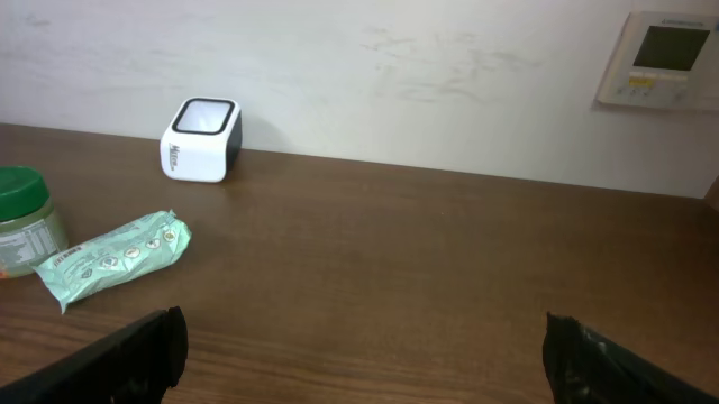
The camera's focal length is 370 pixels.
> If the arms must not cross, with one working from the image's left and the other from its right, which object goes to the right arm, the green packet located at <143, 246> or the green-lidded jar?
the green packet
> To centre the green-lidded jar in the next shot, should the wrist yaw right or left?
left
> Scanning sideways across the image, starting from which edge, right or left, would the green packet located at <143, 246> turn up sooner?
left
